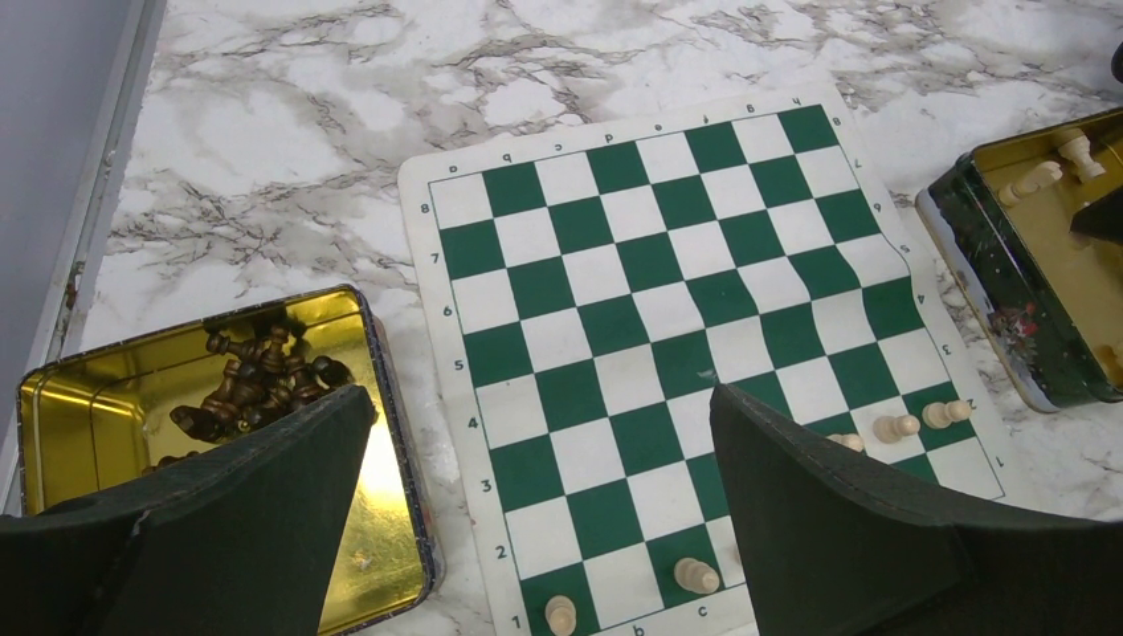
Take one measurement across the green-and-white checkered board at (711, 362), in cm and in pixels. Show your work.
Actual span ≈ 33.2 cm
Endpoints: (450, 422), (943, 310)
Span in pixels = sqrt((943 - 450)^2 + (422 - 310)^2) = 506 px
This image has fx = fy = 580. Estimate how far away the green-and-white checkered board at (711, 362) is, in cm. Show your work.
Depth = focal length * actual span / span in pixels = 580 * 33.2 / 506 = 38.1 cm
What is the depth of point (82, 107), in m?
0.412
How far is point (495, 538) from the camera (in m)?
0.322
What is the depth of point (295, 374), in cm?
33.1
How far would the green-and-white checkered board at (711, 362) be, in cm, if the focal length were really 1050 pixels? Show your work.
Depth = focal length * actual span / span in pixels = 1050 * 33.2 / 506 = 68.9 cm
